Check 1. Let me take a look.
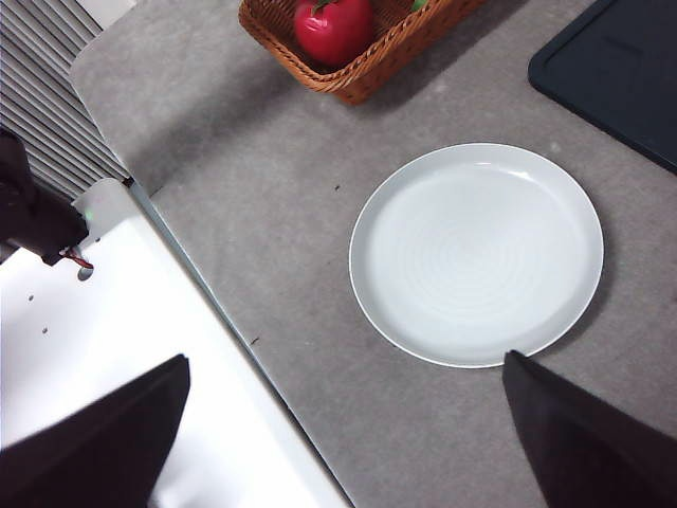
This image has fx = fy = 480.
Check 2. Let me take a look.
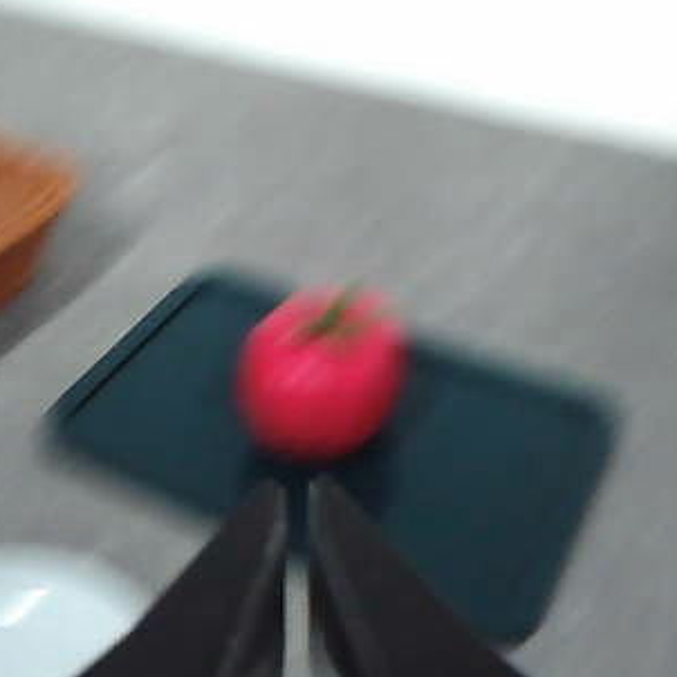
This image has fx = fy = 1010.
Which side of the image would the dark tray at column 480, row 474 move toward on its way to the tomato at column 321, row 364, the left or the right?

Left

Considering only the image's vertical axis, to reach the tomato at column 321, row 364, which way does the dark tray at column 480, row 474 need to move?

Up

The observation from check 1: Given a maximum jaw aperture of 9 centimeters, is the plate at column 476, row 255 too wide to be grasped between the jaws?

Yes

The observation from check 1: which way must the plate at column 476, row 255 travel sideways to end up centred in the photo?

Left

